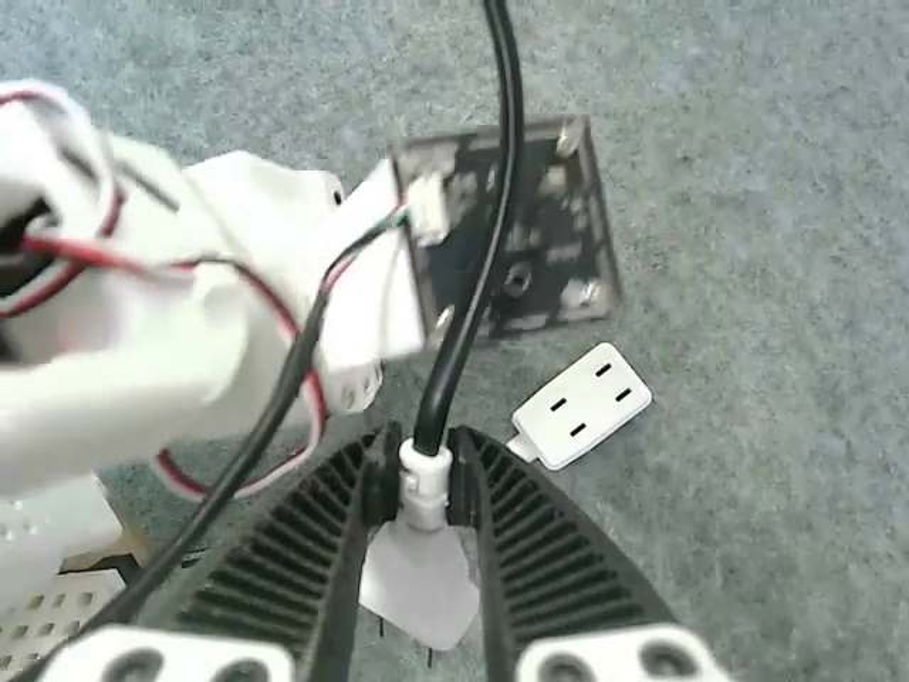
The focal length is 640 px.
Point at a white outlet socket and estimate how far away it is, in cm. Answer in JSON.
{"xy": [585, 407], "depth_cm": 24.5}
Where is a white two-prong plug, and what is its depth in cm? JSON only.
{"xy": [416, 569], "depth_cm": 13.1}
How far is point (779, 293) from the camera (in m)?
0.280
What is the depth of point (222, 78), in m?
0.284
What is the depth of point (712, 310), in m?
0.277
